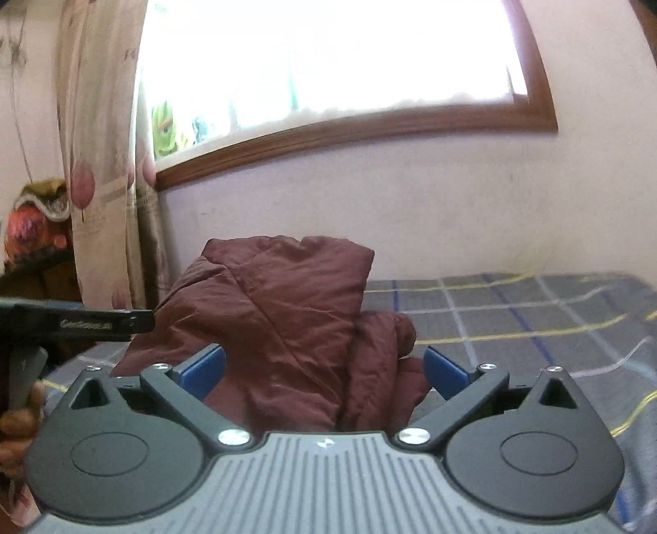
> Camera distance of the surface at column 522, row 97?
About 20.7 in.
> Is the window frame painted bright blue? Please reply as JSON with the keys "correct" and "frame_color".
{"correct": false, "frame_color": "brown"}
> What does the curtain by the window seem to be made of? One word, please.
Fabric
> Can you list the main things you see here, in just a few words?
Folded padded item, bed, window, curtain, gripper
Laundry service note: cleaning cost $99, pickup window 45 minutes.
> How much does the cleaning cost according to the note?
$99
